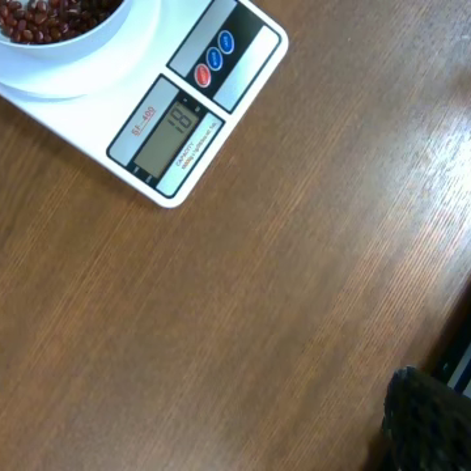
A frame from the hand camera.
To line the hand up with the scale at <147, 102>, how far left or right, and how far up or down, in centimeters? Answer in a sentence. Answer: Along its own axes, the gripper should go toward the scale at <147, 102> by 3.3cm left and 2.7cm up.
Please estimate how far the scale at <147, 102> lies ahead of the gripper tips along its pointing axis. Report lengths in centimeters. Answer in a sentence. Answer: The along-axis distance from the fingertips to the scale at <147, 102> works out to 22.9cm.
